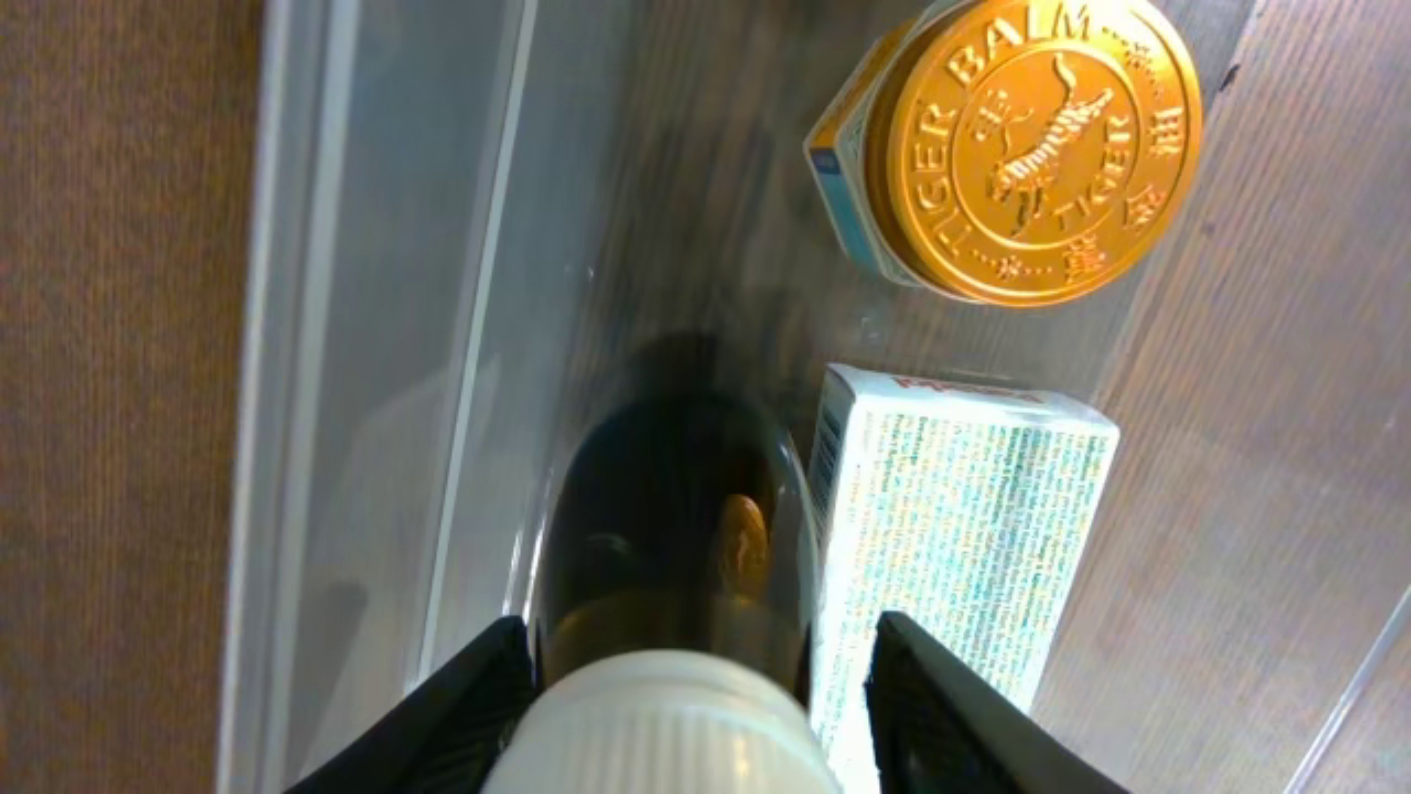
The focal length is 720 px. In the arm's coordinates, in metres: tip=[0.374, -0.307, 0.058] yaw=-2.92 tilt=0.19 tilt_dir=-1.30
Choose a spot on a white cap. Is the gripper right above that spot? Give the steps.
White cap: pixel (664, 720)
Spot straight below the gripper: (706, 473)
Error right in the picture ≈ -0.003 m
Error up in the picture ≈ 0.013 m (measured parallel to the ground, though from here the point appears below the landing spot)
Picture right, in the arm's axes = (cos(yaw), sin(yaw)) = (cos(-2.92), sin(-2.92)) = (-0.976, -0.220)
Picture up, in the arm's axes = (-sin(yaw), cos(yaw)) = (0.220, -0.976)
Move = error right × picture right + error up × picture up = -0.003 × (-0.976, -0.220) + 0.013 × (0.220, -0.976) = (0.006, -0.012) m
Goal = tip + move = (0.374, -0.307) + (0.006, -0.012) = (0.380, -0.319) m
Length of the move = √(0.006² + (-0.012)²) = 0.013 m
Lined up (within 0.02 m)? 0.013 < 0.02, so yes
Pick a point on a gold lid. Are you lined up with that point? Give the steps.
Gold lid: pixel (1037, 109)
Spot straight below the gripper: (706, 473)
Error right in the picture ≈ 0.038 m
Error up in the picture ≈ 0.068 m
Picture right, in the arm's axes = (cos(yaw), sin(yaw)) = (cos(-2.92), sin(-2.92)) = (-0.976, -0.220)
Picture up, in the arm's axes = (-sin(yaw), cos(yaw)) = (0.220, -0.976)
Move = error right × picture right + error up × picture up = 0.038 × (-0.976, -0.220) + 0.068 × (0.220, -0.976) = (-0.022, -0.075) m
Goal = tip + move = (0.374, -0.307) + (-0.022, -0.075) = (0.352, -0.382) m
Length of the move = √((-0.022)² + (-0.075)²) = 0.078 m
Lined up (within 0.02 m)? 0.078 ≥ 0.02, so no
